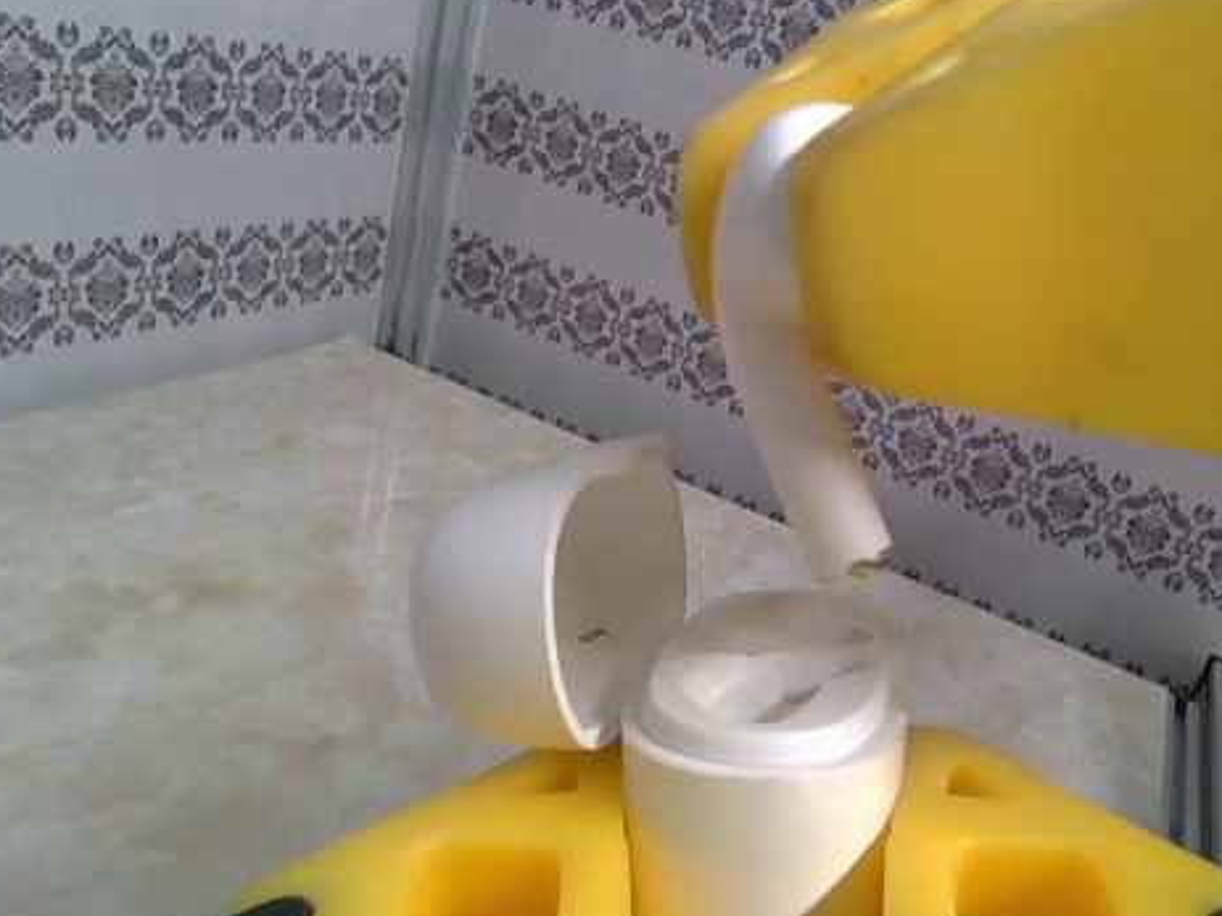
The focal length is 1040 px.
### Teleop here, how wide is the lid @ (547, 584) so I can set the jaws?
Approx. 2.1 cm

